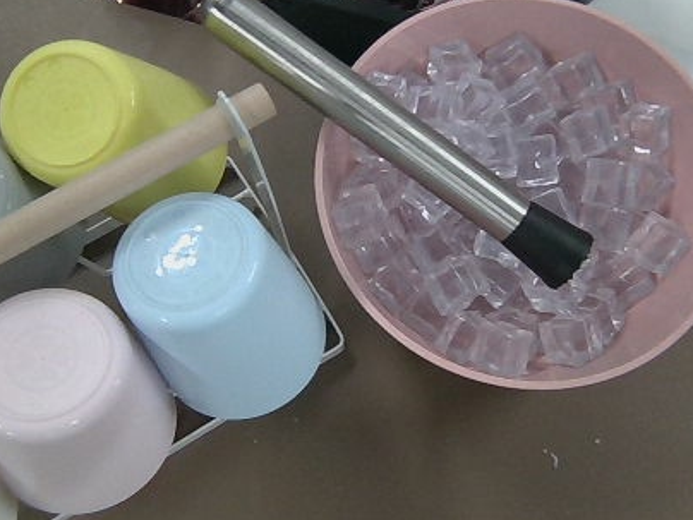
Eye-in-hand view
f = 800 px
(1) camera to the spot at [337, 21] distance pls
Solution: 47.6 centimeters
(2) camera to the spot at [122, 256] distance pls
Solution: 29.6 centimeters
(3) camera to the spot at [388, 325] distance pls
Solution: 34.7 centimeters
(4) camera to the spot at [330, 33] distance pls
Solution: 48.6 centimeters
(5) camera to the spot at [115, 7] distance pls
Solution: 52.7 centimeters
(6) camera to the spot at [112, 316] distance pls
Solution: 29.6 centimeters
